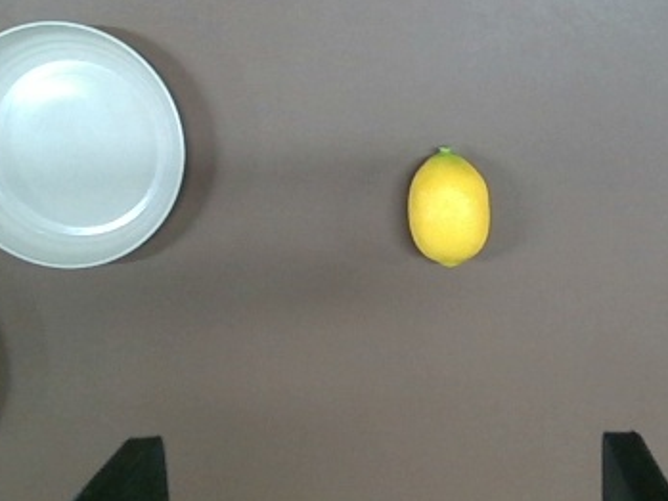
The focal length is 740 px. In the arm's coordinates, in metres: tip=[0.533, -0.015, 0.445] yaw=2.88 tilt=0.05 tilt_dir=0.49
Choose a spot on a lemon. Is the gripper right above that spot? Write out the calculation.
Lemon: pixel (448, 207)
Spot straight below the gripper: (432, 177)
Gap right in the image: about 0.012 m
Gap up in the image: about -0.022 m
Image right, in the arm's axes = (cos(yaw), sin(yaw)) = (cos(2.88), sin(2.88)) = (-0.966, 0.259)
Image up, in the arm's axes = (-sin(yaw), cos(yaw)) = (-0.259, -0.966)
Move = gap right * image right + gap up * image up = 0.012 * (-0.966, 0.259) + (-0.022) * (-0.259, -0.966) = (-0.006, 0.024) m
Target = tip + move = (0.533, -0.015) + (-0.006, 0.024) = (0.527, 0.009) m
Length of the move = sqrt((-0.006)^2 + 0.024^2) = 0.025 m
Lined up (within 0.02 m)? 0.025 >= 0.02, so no
